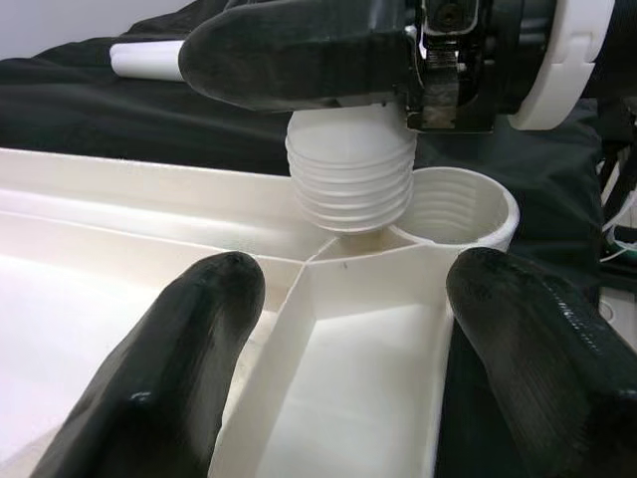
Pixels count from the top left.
**distance from camera to the corner socket at (461, 207)?**
18.5 cm

**What's the camera depth reading for point (491, 339)?**
8.0 cm

**For the log: distance between the corner socket at (461, 207) and point (491, 339)?**
11.5 cm

